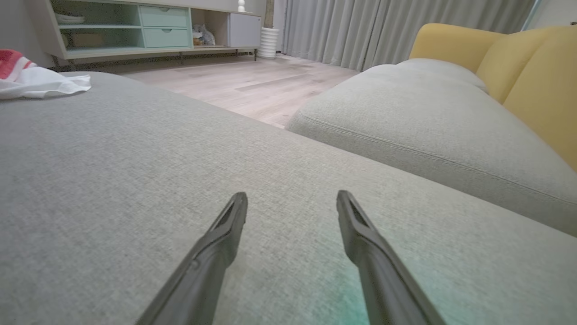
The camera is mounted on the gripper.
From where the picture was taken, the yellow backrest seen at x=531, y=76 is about 83.7 centimetres away.
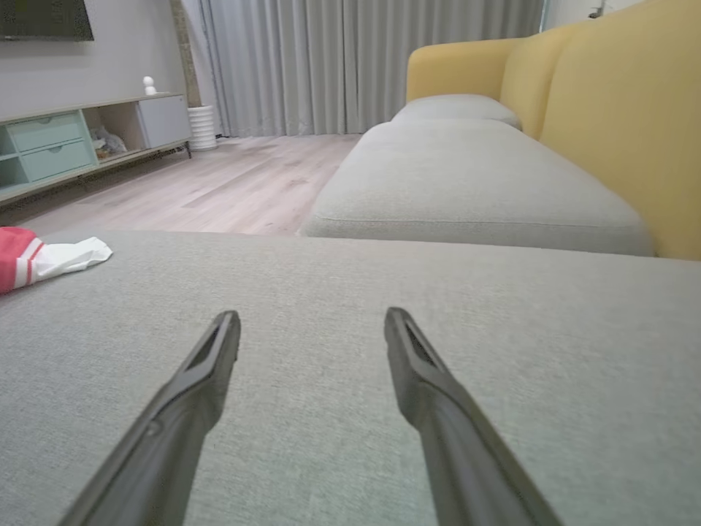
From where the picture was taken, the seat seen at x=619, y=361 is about 23.7 centimetres away.
